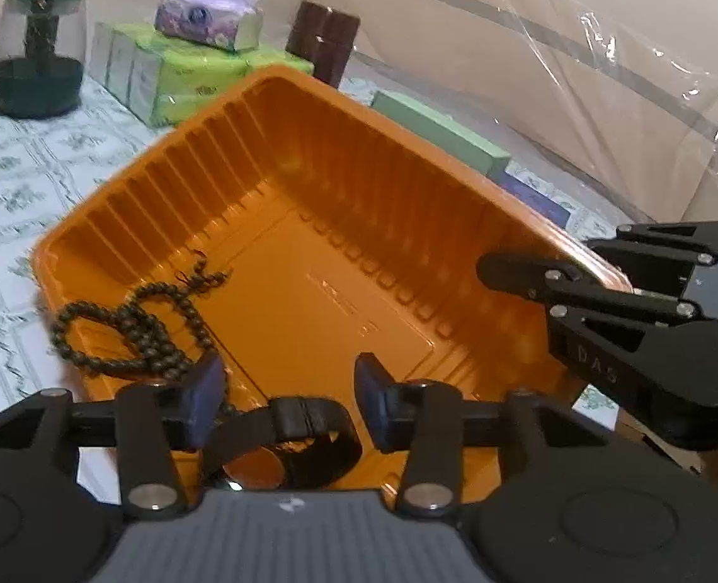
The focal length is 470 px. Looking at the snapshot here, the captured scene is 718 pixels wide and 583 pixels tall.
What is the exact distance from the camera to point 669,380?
110 millimetres

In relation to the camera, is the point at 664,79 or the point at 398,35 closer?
the point at 664,79

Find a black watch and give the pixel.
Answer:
(298, 437)

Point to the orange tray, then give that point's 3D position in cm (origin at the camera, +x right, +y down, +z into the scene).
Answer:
[241,151], at (-7.6, -9.2, 29.1)

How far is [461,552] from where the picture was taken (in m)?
0.053

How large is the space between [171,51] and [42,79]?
163 mm

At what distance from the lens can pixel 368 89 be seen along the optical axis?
3.436ft

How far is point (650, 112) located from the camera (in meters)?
1.047

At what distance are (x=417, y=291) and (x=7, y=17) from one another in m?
0.520

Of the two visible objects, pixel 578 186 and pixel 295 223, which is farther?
pixel 578 186

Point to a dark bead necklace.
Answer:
(140, 321)

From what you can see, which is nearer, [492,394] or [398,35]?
[492,394]

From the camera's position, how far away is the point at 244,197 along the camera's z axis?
30.6 cm

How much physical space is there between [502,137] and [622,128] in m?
0.372

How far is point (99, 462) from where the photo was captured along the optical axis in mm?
190

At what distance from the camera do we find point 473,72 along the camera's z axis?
1.320 meters

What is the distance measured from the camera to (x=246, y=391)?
24.5 cm

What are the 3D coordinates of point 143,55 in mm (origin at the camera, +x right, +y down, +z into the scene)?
(-255, -285, 473)

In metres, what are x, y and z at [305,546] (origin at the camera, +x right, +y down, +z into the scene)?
(-0.006, 0.033, 0.054)

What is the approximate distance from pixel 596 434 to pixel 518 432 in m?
0.016
